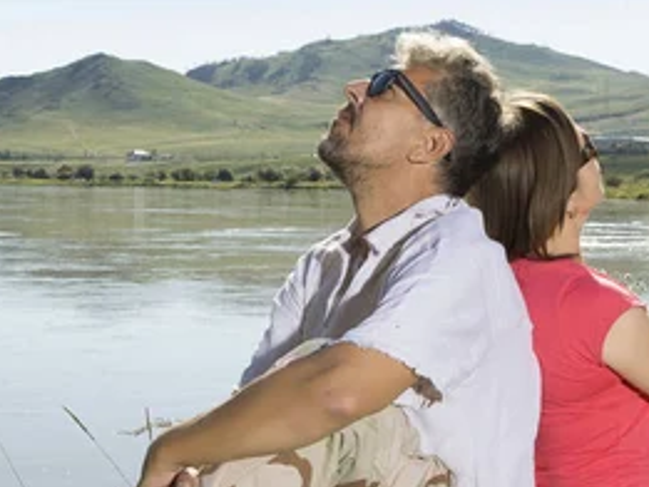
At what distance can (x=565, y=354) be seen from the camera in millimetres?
2614

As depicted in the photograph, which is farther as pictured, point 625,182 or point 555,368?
point 625,182

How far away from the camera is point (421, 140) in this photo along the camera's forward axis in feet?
8.28

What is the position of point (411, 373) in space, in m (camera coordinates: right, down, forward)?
(0.12, 0.18, 2.30)

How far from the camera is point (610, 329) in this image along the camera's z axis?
260 cm

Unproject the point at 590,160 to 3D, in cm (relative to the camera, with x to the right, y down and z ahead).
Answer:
(42, -13, 267)

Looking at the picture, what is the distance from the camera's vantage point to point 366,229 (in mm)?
2553

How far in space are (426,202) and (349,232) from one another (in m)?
0.18

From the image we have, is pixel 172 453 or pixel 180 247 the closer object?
pixel 172 453

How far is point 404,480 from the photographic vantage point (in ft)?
7.65

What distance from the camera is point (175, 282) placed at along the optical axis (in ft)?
48.4

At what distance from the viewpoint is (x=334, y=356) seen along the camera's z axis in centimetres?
225

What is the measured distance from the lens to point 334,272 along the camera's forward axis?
103 inches

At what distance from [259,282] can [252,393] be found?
12331 millimetres

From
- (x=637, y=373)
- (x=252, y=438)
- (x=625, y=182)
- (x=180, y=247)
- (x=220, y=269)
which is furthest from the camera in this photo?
(x=625, y=182)

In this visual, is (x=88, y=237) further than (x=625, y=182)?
No

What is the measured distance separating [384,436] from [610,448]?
56cm

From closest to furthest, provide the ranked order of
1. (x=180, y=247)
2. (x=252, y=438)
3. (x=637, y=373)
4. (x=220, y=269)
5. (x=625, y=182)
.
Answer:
(x=252, y=438), (x=637, y=373), (x=220, y=269), (x=180, y=247), (x=625, y=182)

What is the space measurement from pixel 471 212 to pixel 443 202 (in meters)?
0.05

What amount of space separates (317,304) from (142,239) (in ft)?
59.9

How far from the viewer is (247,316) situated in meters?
12.1

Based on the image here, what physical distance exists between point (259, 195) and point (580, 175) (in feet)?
121

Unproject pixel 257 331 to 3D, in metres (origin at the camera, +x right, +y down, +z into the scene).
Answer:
(-0.44, 0.59, 11.36)
